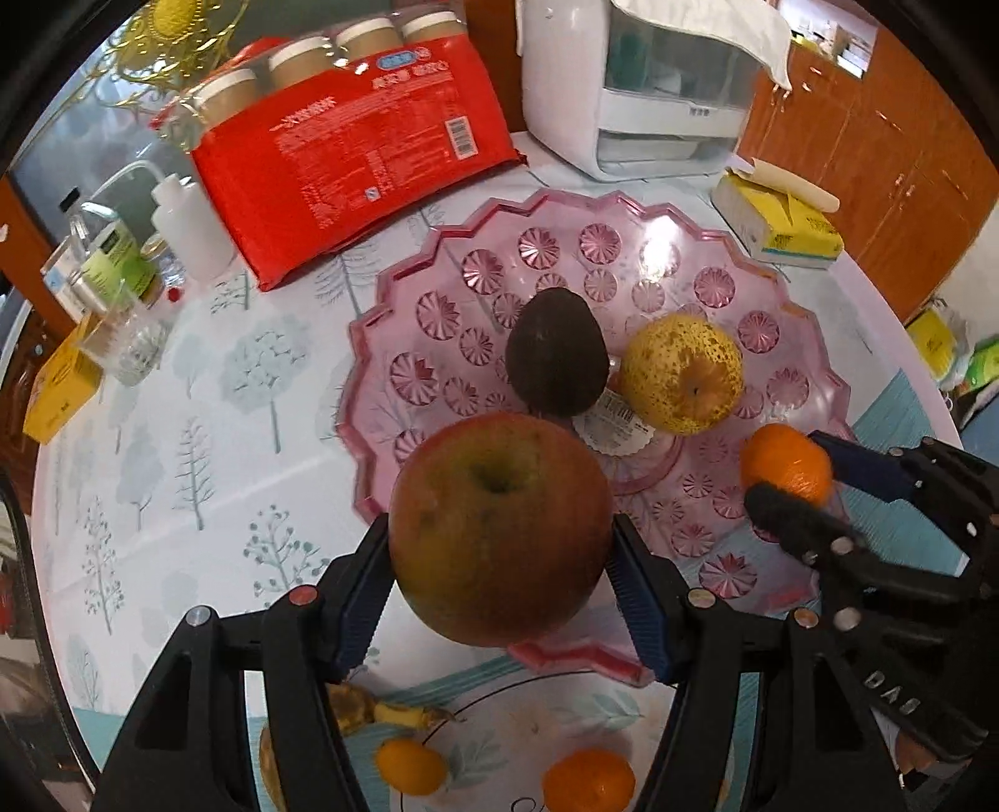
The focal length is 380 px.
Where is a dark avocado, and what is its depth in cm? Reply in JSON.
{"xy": [555, 352], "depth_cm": 18.9}
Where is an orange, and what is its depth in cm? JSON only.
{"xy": [787, 462], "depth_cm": 11.3}
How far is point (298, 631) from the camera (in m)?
0.061
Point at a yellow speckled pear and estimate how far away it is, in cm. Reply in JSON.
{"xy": [684, 373], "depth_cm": 17.3}
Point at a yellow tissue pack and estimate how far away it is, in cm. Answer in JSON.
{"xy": [778, 227], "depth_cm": 25.2}
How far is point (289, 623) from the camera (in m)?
0.063
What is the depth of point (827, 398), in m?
0.160
